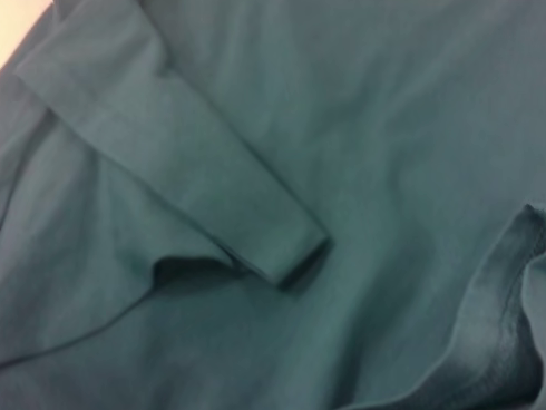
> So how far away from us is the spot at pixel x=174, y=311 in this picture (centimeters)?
approximately 27.5 cm
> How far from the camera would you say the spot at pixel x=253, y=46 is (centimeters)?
approximately 36.9 cm
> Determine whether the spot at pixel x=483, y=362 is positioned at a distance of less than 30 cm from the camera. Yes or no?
yes
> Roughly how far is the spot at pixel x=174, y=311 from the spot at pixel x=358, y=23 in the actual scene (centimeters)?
approximately 19.2 cm
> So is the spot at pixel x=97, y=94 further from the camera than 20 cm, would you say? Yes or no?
yes
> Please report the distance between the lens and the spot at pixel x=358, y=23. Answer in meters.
approximately 0.371 m
